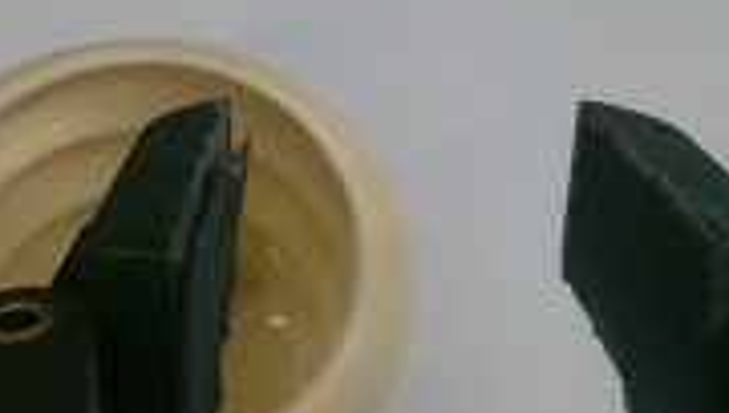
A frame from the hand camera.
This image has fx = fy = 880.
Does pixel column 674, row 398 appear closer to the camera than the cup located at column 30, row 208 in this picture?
yes
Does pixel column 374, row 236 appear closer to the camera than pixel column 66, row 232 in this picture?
yes
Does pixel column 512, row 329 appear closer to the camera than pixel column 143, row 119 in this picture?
no
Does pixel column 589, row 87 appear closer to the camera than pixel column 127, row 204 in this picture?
no
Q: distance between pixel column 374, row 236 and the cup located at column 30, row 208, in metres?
0.093
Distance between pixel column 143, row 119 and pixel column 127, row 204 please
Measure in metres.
0.120
